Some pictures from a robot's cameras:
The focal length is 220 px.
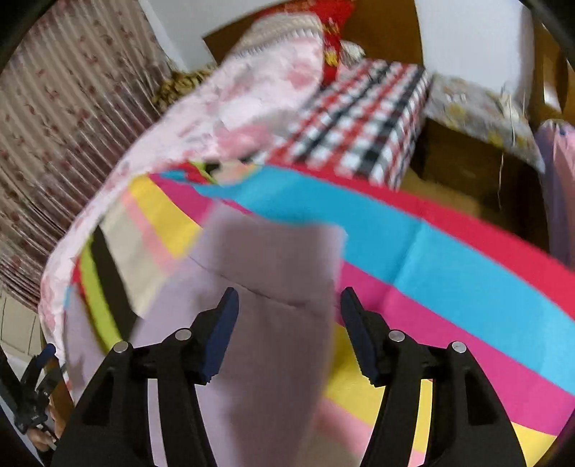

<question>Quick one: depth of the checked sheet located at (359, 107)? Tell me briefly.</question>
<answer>It's 597 mm away.</answer>
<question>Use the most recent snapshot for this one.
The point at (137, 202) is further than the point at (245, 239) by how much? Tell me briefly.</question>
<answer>Around 100 mm, I think.</answer>
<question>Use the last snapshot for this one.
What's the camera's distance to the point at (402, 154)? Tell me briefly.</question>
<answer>585 mm or so.</answer>
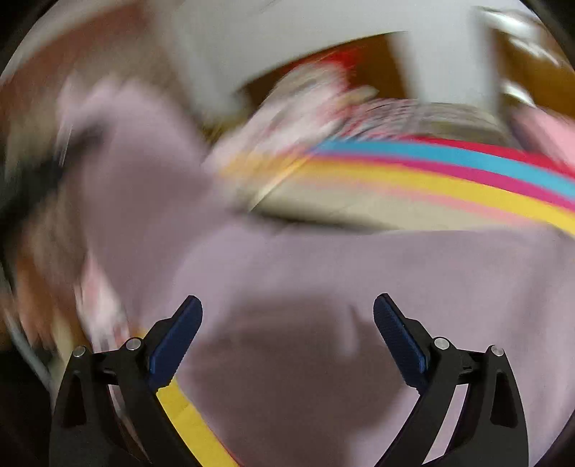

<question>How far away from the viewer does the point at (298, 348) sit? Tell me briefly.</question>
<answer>Around 158 mm.</answer>
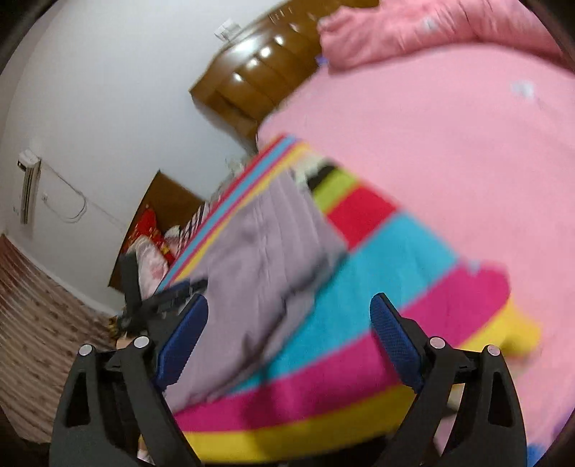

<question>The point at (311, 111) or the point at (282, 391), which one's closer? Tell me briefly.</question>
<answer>The closer one is the point at (282, 391).</answer>
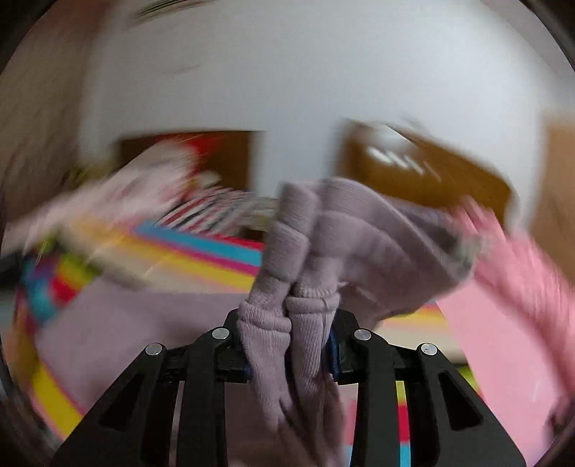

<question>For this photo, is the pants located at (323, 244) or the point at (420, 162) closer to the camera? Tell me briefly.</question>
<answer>The pants located at (323, 244), by the look of it.</answer>
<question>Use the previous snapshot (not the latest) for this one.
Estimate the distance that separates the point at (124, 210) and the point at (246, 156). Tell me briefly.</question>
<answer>It's about 1148 mm.</answer>
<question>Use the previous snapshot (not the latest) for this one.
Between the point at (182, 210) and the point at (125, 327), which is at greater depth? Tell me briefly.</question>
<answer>I think the point at (182, 210).</answer>
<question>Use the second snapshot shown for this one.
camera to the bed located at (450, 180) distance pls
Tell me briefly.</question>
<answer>234 mm or so.</answer>
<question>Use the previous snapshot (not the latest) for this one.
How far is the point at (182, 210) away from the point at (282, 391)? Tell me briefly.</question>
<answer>That's roughly 1753 mm.</answer>
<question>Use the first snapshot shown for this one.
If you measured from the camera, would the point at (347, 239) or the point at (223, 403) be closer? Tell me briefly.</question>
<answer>The point at (223, 403), it seems.</answer>
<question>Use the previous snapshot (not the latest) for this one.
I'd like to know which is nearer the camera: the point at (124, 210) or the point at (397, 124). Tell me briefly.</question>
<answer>The point at (397, 124) sits closer.</answer>
